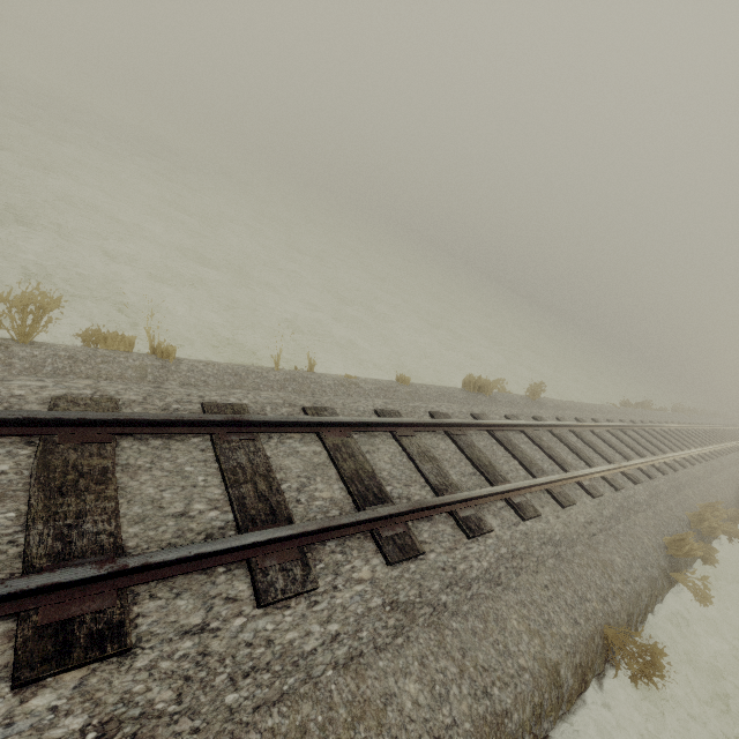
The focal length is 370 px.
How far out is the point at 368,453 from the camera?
5301 millimetres

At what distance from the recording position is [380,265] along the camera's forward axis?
89.0 feet

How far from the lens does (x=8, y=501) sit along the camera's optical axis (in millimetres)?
2760

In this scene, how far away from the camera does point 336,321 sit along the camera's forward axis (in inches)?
521

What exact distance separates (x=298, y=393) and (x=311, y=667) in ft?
12.5

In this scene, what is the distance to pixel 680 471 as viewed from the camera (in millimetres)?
12312

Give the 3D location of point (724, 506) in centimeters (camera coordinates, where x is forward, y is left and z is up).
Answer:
(1264, -1215, -468)

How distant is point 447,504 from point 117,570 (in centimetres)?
360

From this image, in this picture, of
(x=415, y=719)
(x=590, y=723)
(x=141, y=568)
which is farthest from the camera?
(x=590, y=723)

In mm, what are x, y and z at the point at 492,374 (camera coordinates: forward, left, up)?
(16688, -5554, -235)

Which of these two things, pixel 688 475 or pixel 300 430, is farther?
pixel 688 475

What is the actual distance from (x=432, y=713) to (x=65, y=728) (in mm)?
2533

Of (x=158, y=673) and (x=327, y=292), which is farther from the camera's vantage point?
(x=327, y=292)

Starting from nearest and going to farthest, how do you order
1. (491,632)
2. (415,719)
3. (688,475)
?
(415,719) < (491,632) < (688,475)

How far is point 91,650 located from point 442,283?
34.9 m

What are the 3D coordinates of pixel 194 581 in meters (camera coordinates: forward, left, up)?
(2.88, 1.36, -1.65)

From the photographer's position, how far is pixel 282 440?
15.4 ft

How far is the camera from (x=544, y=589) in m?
4.81

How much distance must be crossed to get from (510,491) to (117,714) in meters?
5.37

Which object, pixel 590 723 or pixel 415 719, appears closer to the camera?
pixel 415 719

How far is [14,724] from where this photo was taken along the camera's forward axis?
1.93m

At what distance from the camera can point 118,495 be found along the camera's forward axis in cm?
317
